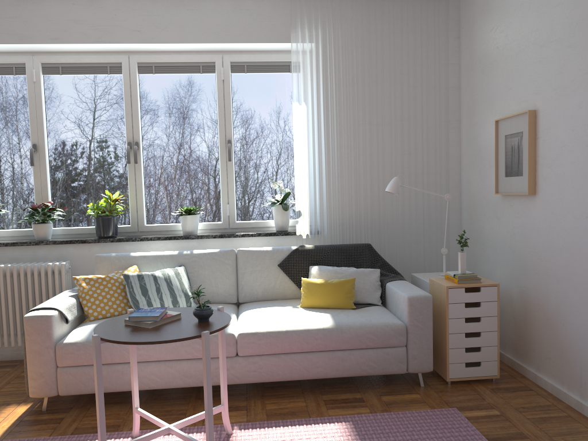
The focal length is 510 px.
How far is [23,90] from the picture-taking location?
4148 mm

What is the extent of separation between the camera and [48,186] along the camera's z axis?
4.19 m

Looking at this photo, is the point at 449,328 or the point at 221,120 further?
the point at 221,120

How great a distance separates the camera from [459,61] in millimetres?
4210

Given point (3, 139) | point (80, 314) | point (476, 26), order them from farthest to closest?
1. point (3, 139)
2. point (476, 26)
3. point (80, 314)

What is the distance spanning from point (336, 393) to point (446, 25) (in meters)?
2.97

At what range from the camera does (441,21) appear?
4.11 meters

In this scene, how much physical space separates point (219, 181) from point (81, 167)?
3.72 ft

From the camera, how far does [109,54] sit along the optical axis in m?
4.16

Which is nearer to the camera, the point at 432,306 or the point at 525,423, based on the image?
the point at 525,423

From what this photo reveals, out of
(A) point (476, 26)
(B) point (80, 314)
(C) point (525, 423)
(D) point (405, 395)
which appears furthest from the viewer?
(A) point (476, 26)

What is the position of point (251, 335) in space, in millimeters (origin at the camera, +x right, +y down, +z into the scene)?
(-253, 637, 3055)

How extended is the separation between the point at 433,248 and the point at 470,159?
2.55 ft

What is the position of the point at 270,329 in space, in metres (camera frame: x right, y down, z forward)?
(-0.14, 0.61, 3.09)

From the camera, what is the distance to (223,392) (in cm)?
261

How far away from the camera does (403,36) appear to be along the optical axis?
4085mm

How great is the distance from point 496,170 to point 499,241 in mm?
510

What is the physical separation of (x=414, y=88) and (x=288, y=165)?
3.98 feet

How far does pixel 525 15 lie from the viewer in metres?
3.23

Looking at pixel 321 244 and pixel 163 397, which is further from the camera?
pixel 321 244

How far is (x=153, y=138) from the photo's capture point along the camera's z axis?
14.0 ft

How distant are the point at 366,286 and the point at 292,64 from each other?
1.84 meters

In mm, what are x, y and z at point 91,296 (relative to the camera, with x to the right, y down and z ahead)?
(-1344, 441, 3371)
